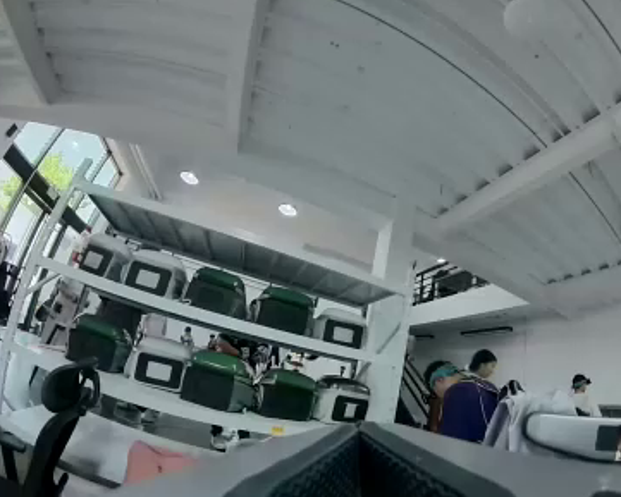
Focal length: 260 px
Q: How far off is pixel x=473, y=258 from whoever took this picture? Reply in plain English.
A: Around 2.33 metres.
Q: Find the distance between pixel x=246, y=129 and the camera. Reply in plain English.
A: 1.99 metres, roughly.
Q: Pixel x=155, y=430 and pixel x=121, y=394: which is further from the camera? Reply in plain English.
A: Pixel x=155, y=430 is deeper.
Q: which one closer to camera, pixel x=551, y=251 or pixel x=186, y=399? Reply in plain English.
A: Pixel x=186, y=399, I think.
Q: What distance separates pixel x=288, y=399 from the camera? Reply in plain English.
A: Somewhere near 1.15 metres.
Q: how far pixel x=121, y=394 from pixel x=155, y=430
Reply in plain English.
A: Estimated: 2.06 metres.
